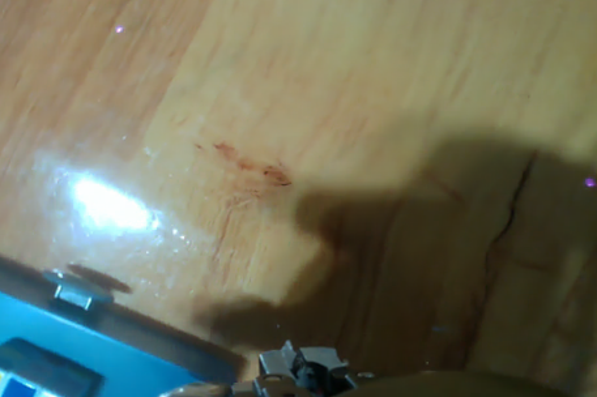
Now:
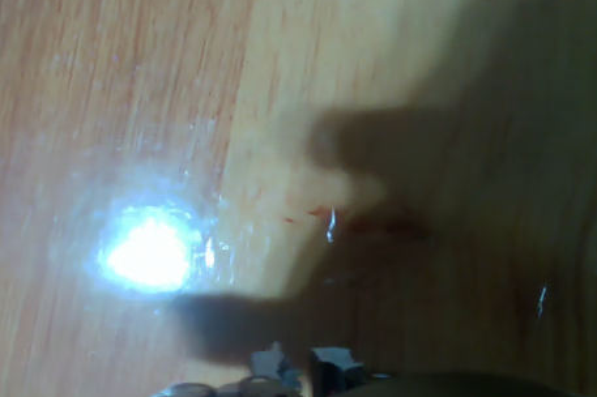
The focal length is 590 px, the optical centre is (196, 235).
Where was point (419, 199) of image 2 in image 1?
[291, 157]
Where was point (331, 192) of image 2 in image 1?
[233, 135]
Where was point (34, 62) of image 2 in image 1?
out of view
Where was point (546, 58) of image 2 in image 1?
[401, 86]
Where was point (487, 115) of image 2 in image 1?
[352, 113]
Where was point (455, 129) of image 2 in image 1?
[328, 117]
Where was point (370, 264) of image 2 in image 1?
[245, 193]
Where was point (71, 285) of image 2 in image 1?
[28, 147]
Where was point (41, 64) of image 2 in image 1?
out of view
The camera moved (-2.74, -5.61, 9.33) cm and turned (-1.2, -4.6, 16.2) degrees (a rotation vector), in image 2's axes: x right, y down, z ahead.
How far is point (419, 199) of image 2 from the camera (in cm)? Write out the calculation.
Same point in image 1: (291, 157)
Lens distortion: small
Without the rotation = (291, 157) rotated by (1.2, 4.6, -16.2) degrees = (312, 113)
Shift in x = 312 - 419 = -107 px
Pixels from centre = 312 - 196 = 116 px
Depth = (focal length * move right - pixels from centre * move ahead) / shift = (590 * (-2.74) - 116 * 9.33) / (-107) = (-1616.6 - 1082.28) / (-107) = -2698.88 / (-107) = 25.2 cm
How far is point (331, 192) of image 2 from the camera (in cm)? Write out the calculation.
Same point in image 1: (233, 135)
Lens distortion: small
Without the rotation = (233, 135) rotated by (1.2, 4.6, -16.2) degrees = (249, 109)
Shift in y = 109 - 192 = -83 px
Pixels from centre = 109 - 235 = -126 px
Depth = (focal length * move down - pixels from centre * move ahead) / shift = (590 * (-5.61) - (-126) * 9.33) / (-83) = (-3309.9 - (-1175.58)) / (-83) = -2134.32 / (-83) = 25.7 cm
